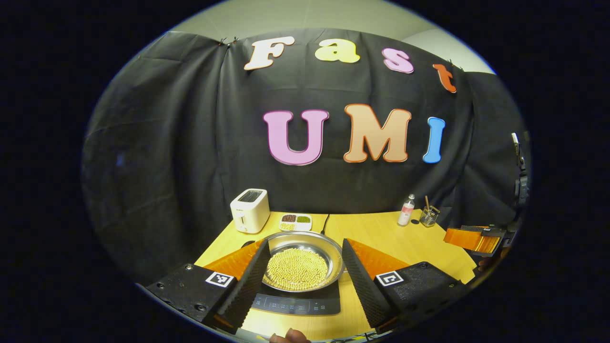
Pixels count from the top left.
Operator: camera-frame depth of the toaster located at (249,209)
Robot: 56.1 cm
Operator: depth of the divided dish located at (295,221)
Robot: 70.9 cm
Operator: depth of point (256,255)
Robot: 10.1 cm
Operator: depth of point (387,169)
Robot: 69.0 cm
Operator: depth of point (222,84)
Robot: 61.5 cm
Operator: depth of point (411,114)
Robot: 56.6 cm
